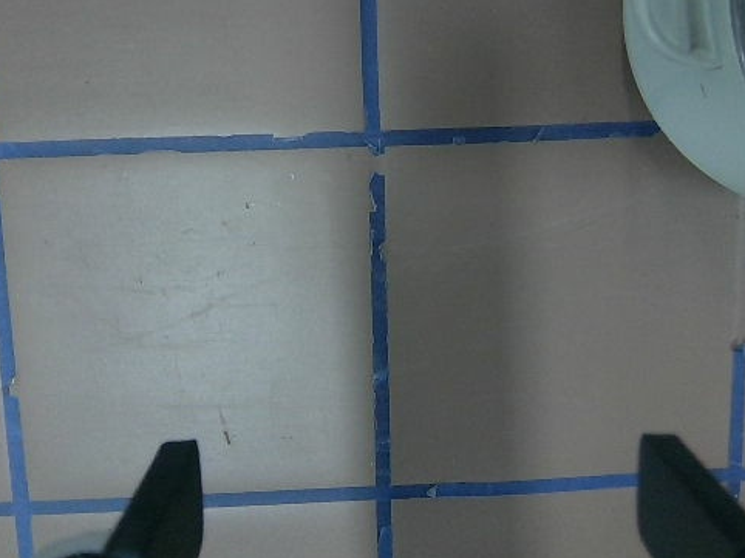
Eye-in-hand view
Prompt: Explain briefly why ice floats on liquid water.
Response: Ice floats because it is less dense than liquid water.

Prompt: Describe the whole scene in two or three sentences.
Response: The camera looks down on a flat, greyish-brown surface divided into large rectangles by blue lines. Part of a rounded, pale green object shows at the top right, and two dark gripper fingers reach in from the bottom. The surface has some small specks and scuffs, and the middle of the scene is otherwise empty.

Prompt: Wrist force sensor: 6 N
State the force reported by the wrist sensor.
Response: 6 N

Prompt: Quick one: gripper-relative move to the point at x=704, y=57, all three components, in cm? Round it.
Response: 14 cm right / 10 cm up / 18 cm forward

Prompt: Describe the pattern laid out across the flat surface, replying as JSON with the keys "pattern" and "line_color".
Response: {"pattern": "grid", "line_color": "blue"}

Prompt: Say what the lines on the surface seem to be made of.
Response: Adhesive tape

